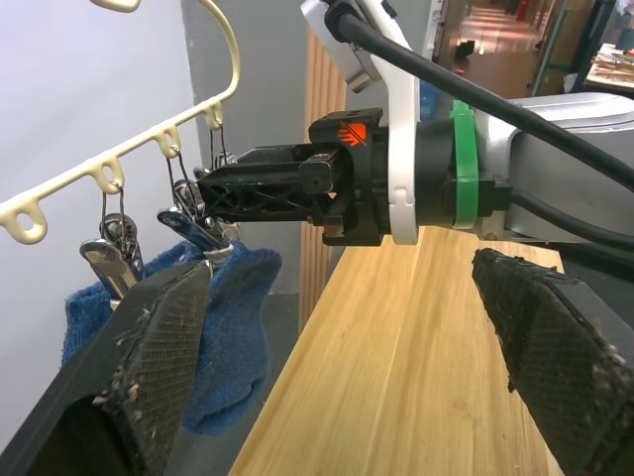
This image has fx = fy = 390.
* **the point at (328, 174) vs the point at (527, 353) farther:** the point at (328, 174)
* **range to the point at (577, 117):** 13.8 cm
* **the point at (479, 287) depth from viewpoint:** 10.4 cm
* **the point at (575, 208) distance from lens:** 14.6 cm
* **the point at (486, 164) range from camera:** 14.7 cm
